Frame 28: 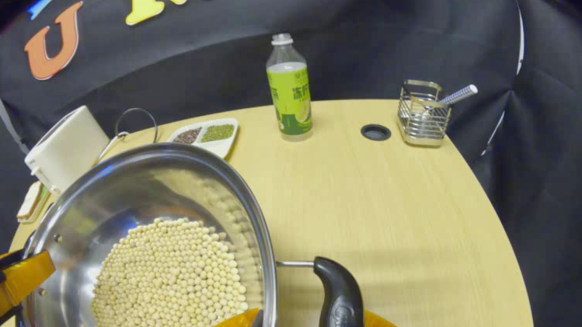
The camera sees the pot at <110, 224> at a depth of 21 cm.
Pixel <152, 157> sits 20 cm from the camera.
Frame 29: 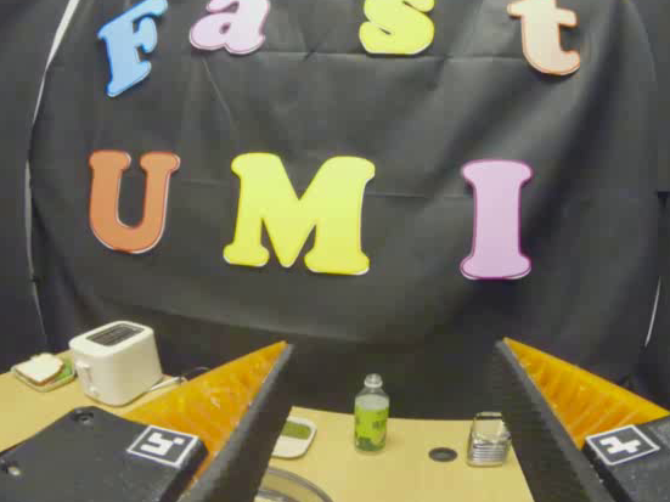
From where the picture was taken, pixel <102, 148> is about 89 cm away.
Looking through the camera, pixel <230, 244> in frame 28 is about 18 cm away.
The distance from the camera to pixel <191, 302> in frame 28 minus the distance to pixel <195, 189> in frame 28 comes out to -4 cm.
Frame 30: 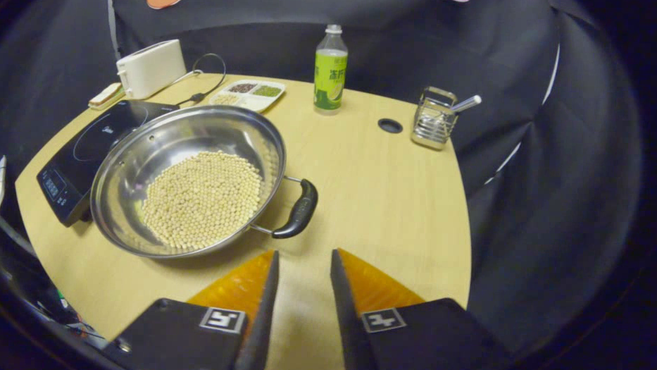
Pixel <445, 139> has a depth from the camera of 40 cm.
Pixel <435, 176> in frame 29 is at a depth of 85 cm.
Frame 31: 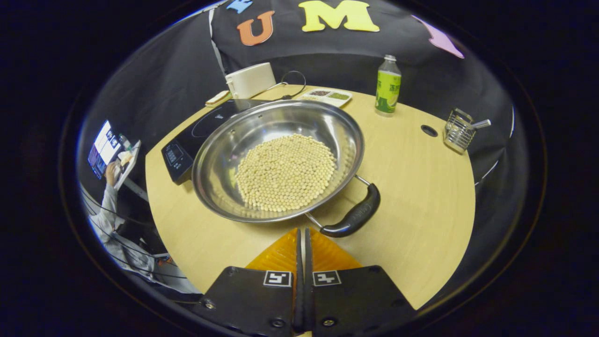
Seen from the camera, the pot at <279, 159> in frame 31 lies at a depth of 27 cm.
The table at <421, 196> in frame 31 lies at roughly 19 cm from the camera.
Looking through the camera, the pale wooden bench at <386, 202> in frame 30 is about 32 cm away.
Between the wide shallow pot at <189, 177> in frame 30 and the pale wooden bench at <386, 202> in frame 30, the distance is 29 cm.
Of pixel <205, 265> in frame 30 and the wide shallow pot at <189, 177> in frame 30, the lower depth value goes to pixel <205, 265> in frame 30.
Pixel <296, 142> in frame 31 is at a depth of 29 cm.
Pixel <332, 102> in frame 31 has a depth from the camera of 41 cm.
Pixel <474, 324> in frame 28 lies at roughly 16 cm from the camera.
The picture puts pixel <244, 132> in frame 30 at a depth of 31 cm.
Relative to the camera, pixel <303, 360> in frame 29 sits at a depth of 92 cm.
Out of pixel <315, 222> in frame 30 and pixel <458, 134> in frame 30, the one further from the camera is pixel <458, 134> in frame 30.
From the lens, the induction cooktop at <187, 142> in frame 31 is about 31 cm away.
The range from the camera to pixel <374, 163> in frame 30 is 37 cm.
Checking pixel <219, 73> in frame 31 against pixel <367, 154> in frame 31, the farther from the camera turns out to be pixel <219, 73> in frame 31.
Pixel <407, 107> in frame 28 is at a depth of 42 cm.
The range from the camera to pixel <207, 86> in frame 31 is 67 cm.
